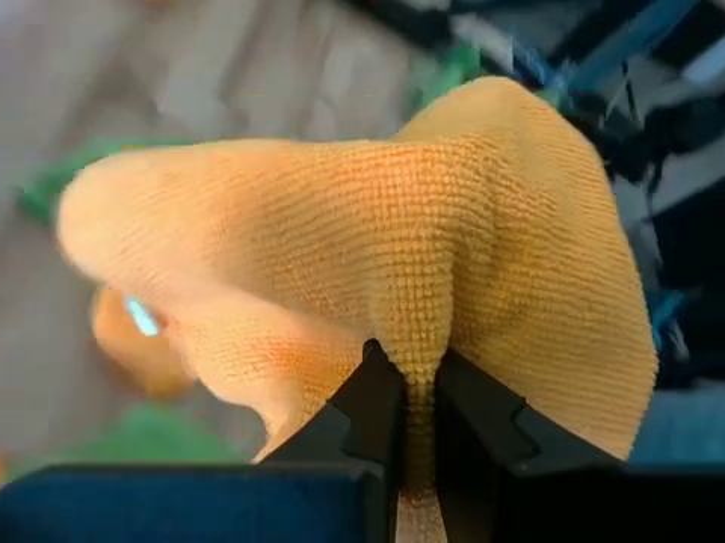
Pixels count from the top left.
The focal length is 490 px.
need distance the spot at pixel x=686, y=147 to the spot at pixel x=265, y=311
A) 63 centimetres
B) 89 centimetres
-> B
How far does the camera sit from the spot at pixel x=597, y=217?
A) 23 centimetres
B) 11 centimetres
C) 47 centimetres
D) 96 centimetres
-> B
Which lies at a shorter distance from the camera: the spot at pixel x=265, y=311 or the spot at pixel x=245, y=459?
A) the spot at pixel x=265, y=311
B) the spot at pixel x=245, y=459
-> A
Estimate depth: the spot at pixel x=574, y=412.
A) 5 centimetres
B) 2 centimetres
C) 11 centimetres
D) 1 centimetre
-> C
Tell me the distance between the camera and the spot at pixel x=626, y=302.
A) 11 centimetres
B) 4 centimetres
C) 19 centimetres
D) 6 centimetres
-> A
How far away does the spot at pixel x=686, y=147 sit from the point where this was shot?
A) 135 centimetres
B) 79 centimetres
-> B
What is the direct line distance between the spot at pixel x=626, y=302 and the spot at pixel x=597, y=217? No need to be exact.
-> 2 centimetres.
